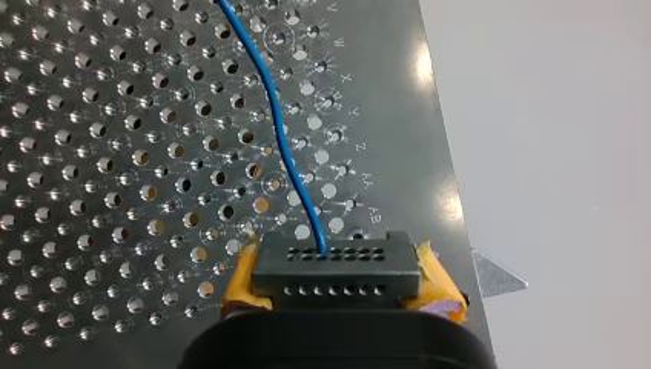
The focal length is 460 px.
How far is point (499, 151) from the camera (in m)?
0.279
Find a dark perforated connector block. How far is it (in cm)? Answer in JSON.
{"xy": [364, 277], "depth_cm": 10.8}
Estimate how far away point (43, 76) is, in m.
0.261
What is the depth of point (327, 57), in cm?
26.3
